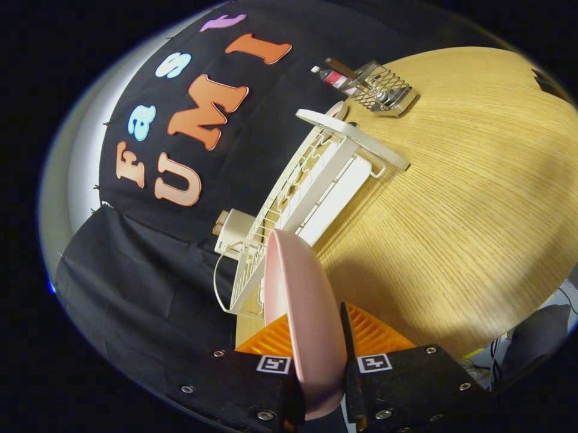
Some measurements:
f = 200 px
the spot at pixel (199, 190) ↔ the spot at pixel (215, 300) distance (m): 0.64
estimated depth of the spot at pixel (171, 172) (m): 0.85
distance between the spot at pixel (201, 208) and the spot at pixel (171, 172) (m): 0.28
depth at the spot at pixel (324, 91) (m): 0.61
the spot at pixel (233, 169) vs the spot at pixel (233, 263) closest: spot at pixel (233, 169)
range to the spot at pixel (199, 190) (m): 0.91
